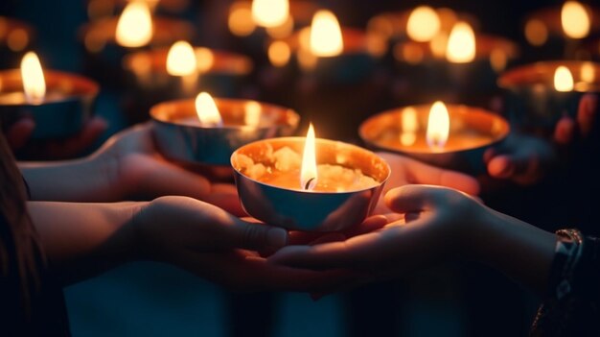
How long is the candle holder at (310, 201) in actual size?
7.8 cm
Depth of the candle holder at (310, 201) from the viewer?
47.5 cm
